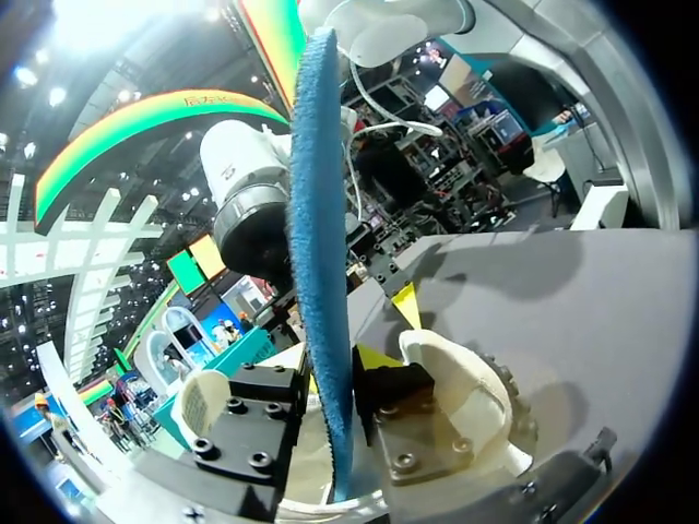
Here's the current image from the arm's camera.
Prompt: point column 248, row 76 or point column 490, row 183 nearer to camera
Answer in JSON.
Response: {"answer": "point column 490, row 183"}

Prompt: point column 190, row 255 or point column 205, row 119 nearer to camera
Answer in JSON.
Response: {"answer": "point column 205, row 119"}

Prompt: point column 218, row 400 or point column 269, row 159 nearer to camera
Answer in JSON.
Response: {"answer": "point column 218, row 400"}

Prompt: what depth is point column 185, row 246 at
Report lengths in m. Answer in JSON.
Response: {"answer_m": 6.36}

